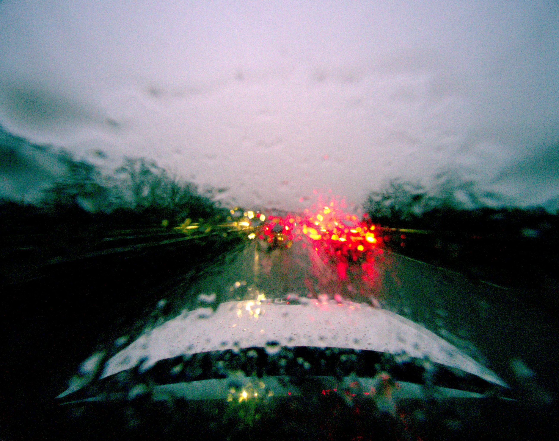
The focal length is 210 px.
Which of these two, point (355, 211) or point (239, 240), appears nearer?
point (355, 211)

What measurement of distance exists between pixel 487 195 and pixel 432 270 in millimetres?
12927

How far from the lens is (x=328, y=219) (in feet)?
62.2

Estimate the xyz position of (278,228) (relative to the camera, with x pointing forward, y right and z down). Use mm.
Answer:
(11282, -263, 504)

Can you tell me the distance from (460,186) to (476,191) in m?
1.53

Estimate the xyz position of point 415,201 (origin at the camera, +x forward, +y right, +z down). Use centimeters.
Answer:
(2794, 1759, -229)

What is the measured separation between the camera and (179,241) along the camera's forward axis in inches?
292

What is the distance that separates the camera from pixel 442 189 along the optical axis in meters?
16.3

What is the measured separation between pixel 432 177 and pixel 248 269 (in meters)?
18.0

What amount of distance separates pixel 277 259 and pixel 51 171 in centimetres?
4131

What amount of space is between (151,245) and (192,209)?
41.7 meters

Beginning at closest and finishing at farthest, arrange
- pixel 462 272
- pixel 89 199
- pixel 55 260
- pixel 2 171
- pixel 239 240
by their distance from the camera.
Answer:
1. pixel 55 260
2. pixel 462 272
3. pixel 239 240
4. pixel 2 171
5. pixel 89 199

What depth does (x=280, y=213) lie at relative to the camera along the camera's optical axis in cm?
1130

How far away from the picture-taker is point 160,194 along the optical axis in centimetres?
4253

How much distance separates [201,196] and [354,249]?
4207cm

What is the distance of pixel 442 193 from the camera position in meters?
16.1

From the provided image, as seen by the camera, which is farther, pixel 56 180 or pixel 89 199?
pixel 89 199

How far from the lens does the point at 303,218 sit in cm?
5969

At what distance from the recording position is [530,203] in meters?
9.81

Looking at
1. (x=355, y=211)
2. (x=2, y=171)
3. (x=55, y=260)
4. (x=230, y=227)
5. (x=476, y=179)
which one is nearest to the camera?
(x=55, y=260)

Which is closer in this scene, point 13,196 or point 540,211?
point 540,211

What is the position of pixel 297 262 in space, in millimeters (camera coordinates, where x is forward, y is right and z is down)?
(7359, 510, 1508)

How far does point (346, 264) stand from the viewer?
28.9 feet
